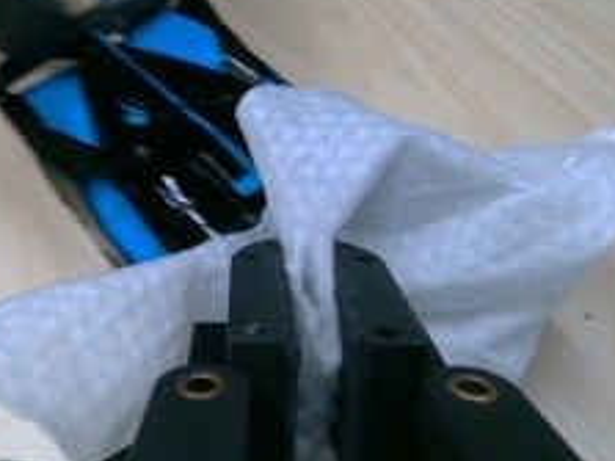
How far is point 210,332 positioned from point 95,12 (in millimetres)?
117

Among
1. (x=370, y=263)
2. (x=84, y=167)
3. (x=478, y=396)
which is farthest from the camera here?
(x=84, y=167)

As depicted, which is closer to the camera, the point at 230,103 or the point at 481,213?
the point at 481,213

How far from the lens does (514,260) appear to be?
0.335 ft

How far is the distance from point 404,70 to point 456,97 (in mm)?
20

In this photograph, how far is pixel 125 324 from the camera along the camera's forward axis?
3.43 inches

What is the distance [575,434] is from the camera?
130mm

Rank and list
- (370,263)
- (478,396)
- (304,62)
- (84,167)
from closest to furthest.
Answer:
(478,396) < (370,263) < (84,167) < (304,62)

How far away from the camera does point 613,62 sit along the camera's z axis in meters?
0.200

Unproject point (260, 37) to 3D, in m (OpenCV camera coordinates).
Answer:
(-0.017, -0.068, 0.212)

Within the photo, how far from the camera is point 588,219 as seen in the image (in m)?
0.103

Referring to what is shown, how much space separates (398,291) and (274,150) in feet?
0.119

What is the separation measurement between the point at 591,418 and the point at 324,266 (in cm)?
7.6

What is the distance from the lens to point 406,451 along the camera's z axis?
7.4cm

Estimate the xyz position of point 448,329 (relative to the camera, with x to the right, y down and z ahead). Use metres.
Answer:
(0.024, 0.017, 0.106)

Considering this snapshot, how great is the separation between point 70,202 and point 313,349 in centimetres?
9.2

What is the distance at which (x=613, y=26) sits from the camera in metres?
0.211

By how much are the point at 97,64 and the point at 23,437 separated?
0.317ft

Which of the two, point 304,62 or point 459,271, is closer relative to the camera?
point 459,271

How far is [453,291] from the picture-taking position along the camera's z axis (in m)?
0.102

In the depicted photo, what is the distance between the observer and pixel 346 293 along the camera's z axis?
0.084 meters

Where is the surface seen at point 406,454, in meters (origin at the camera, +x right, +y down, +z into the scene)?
(0.012, 0.027, 0.074)

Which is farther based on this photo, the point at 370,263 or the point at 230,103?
the point at 230,103
